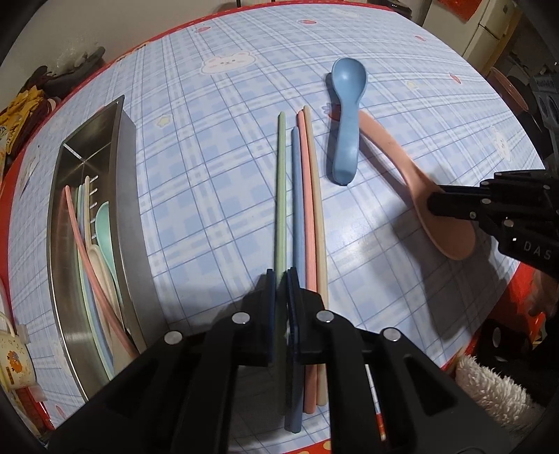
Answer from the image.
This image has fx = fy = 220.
The distance separating the pink spoon seen at [412, 175] and the spot at pixel [219, 190] is roughly fourteen centimetres.
The pink spoon seen at [412, 175] lies at roughly thirteen centimetres from the camera.
Checking the blue spoon seen at [345, 119] against the spot at pixel [131, 351], the one with less depth is the spot at pixel [131, 351].
From the viewpoint of this photo, the steel utensil tray seen at [136, 224] is thirteen centimetres away.
When the spot at pixel [225, 153] and the spot at pixel [368, 60] are compared by camera distance, the farther is the spot at pixel [368, 60].
The camera is separated from the spot at pixel [291, 146] by sixteen centimetres.
